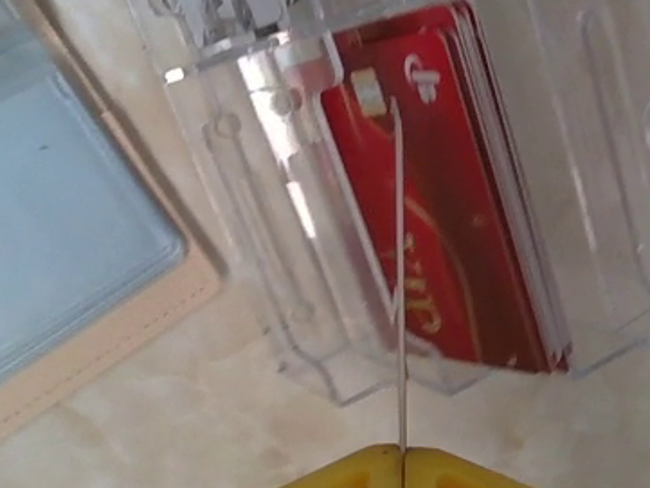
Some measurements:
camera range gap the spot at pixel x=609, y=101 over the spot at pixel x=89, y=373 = 46 millimetres
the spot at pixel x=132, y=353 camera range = 209 millimetres
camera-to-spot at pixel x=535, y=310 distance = 159 millimetres
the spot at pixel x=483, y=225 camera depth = 156 millimetres
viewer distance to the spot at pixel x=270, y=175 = 211 millimetres
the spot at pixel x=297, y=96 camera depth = 197 millimetres
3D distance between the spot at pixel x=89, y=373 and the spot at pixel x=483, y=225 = 117 millimetres
